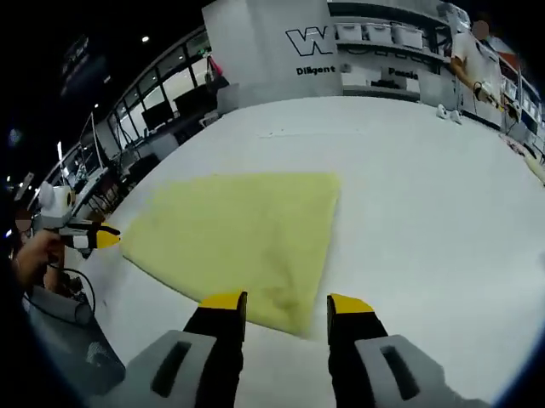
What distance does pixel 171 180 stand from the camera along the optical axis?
40.9 centimetres

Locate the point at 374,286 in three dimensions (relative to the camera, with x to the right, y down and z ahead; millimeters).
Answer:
(84, 68, 140)

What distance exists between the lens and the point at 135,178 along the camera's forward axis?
5.936 feet

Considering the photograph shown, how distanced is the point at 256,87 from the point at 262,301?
2.670 meters

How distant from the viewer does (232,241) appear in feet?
0.703

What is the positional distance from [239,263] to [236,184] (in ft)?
0.544

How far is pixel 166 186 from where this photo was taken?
0.390m

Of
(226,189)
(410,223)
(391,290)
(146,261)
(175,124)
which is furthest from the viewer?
(175,124)

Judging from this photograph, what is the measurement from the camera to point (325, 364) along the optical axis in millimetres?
102

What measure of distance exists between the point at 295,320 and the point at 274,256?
7.3 centimetres

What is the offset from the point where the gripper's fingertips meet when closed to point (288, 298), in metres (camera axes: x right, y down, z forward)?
(-0.007, 0.023, 0.023)

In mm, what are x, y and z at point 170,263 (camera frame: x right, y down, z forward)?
(-156, 70, 207)

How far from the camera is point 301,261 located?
0.581 ft

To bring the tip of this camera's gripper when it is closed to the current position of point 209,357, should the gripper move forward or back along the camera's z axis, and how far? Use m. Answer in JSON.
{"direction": "back", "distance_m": 0.082}

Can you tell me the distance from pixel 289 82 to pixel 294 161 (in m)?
2.473

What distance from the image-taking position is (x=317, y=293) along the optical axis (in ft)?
0.492

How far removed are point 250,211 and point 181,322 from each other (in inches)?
6.75

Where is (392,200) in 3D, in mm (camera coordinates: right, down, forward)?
(146, -17, 209)

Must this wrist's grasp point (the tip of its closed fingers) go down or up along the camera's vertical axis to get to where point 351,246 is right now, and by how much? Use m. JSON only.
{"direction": "up", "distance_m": 0.020}

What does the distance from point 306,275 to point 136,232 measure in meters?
0.345

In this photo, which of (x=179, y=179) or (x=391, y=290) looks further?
(x=179, y=179)

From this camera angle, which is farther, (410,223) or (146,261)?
(146,261)

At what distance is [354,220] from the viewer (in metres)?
0.200

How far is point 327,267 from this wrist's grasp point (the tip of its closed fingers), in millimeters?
50

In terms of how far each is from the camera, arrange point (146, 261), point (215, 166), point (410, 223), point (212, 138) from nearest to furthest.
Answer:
point (410, 223) → point (146, 261) → point (215, 166) → point (212, 138)

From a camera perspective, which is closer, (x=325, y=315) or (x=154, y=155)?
(x=325, y=315)

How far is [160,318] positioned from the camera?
0.149m
